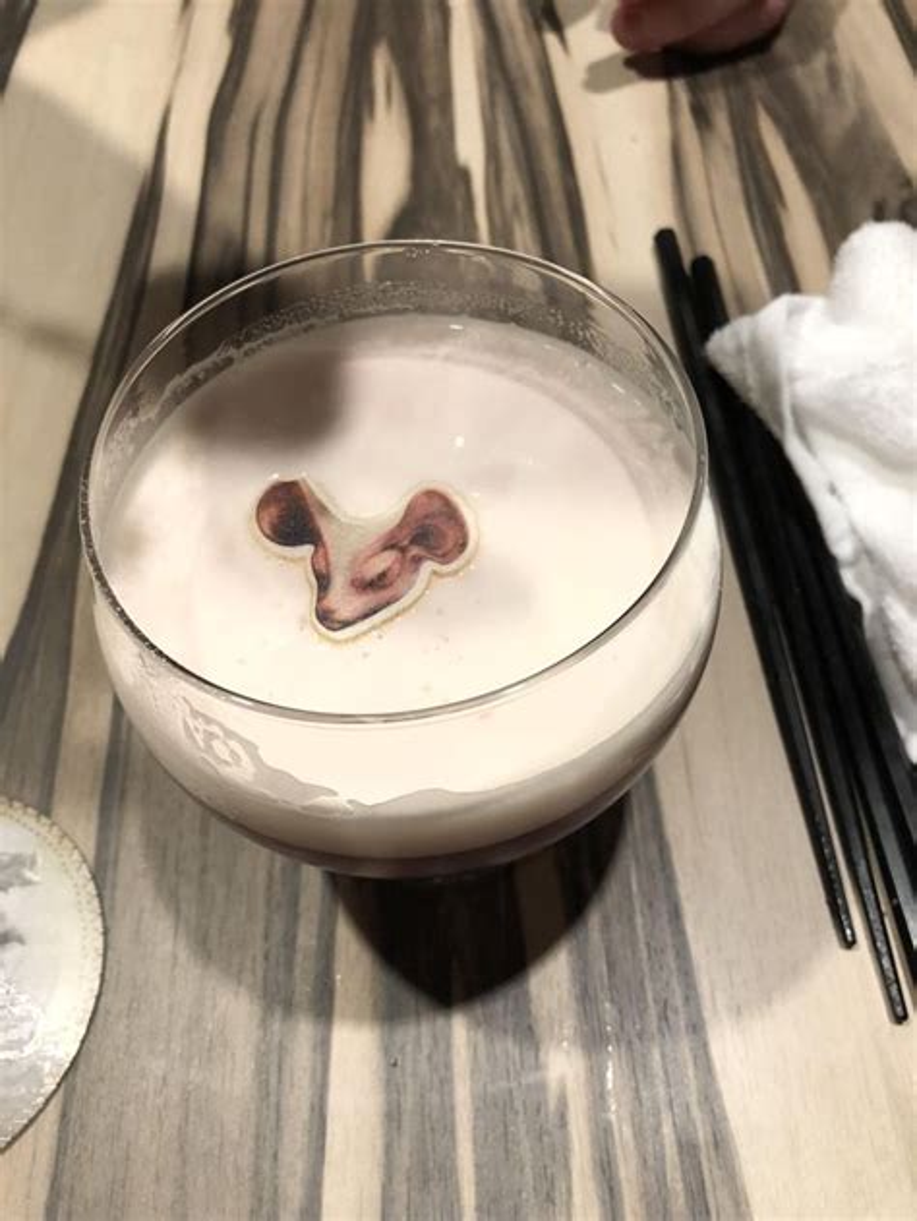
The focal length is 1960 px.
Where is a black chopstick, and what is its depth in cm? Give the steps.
Location: (755, 585)
Edges: (662, 231), (848, 945)
Span in the image = √((848 − 662)² + (945 − 231)²) = 738 px
True span ≈ 15.0 cm
Distance from the camera = focal length × true span / span in the image = 1960 × 15.0 / 738 = 39.8 cm
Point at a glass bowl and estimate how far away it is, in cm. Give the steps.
Location: (469, 742)
Edges: (405, 242), (434, 869)
Span in the image = √((434 − 405)² + (869 − 242)²) = 628 px
True span ≈ 10.3 cm
Distance from the camera = focal length × true span / span in the image = 1960 × 10.3 / 628 = 32.1 cm
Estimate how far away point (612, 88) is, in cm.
51.6
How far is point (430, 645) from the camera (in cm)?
33.9
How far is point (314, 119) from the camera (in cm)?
51.8
